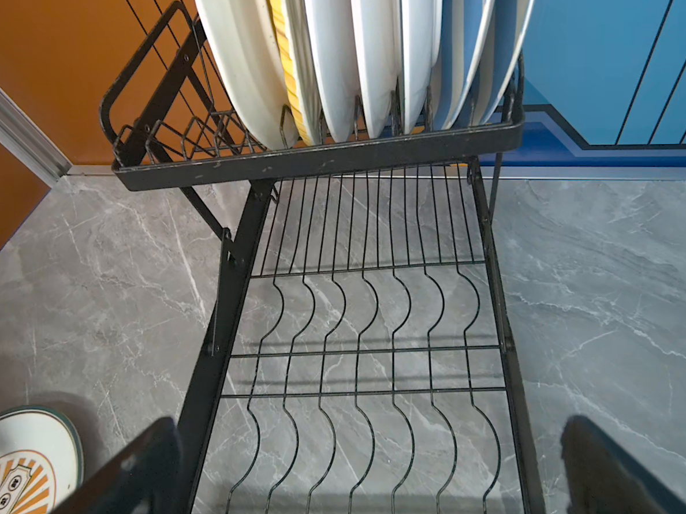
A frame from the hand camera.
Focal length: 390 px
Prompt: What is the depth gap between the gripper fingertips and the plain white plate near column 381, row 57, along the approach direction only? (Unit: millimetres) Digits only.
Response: 157

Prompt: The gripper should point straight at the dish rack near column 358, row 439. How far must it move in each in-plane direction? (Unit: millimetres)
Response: 14 left, 249 down

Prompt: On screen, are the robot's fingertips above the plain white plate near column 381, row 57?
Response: no

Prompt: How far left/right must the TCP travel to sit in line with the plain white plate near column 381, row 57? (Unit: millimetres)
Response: 3 right

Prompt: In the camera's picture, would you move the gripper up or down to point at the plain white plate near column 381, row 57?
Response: up

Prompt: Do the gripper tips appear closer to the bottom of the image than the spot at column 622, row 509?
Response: no

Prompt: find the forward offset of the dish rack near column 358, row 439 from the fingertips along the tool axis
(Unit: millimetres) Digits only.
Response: 177

